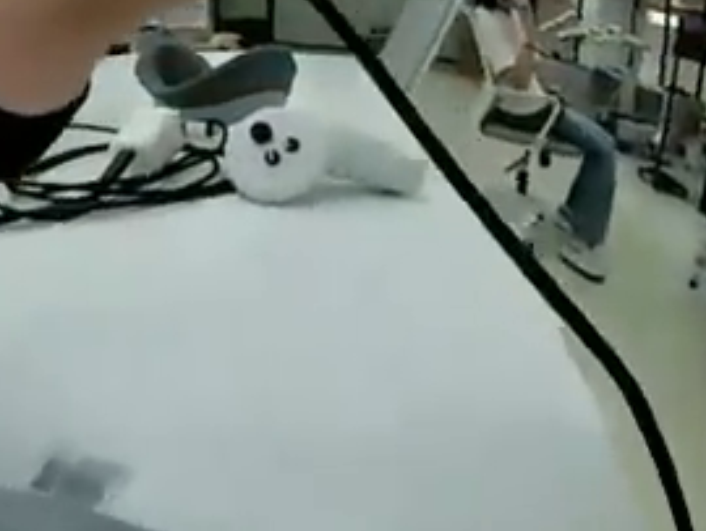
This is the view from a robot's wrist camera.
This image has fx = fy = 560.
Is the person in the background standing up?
No, they're sitting.

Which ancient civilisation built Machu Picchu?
The Inca

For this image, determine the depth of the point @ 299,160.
About 35.2 cm

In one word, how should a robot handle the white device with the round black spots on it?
Gently

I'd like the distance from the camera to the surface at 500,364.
About 22.6 cm

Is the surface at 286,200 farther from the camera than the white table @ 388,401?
Yes

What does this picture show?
A white table with a rounded white device, coiled black cables and a curved grey object on it, while a person sits on a chair in the background.

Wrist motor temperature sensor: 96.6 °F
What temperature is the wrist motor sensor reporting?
96.6 °F

